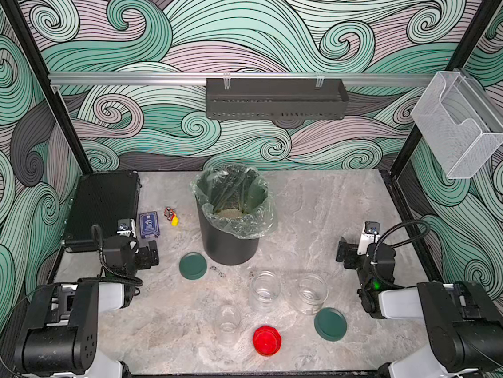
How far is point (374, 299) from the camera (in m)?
0.709
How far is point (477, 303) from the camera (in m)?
0.491
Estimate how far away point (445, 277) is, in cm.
100.1
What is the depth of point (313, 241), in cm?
104.2
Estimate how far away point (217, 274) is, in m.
0.966
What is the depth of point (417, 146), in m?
1.147
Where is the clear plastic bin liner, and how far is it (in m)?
(236, 200), 1.009 m
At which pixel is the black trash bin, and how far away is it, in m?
(222, 246), 0.960 m
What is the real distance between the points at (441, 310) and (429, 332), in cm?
4.6
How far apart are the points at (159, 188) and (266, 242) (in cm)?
44.5
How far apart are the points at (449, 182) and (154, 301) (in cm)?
95.2
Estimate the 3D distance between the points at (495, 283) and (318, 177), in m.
0.609
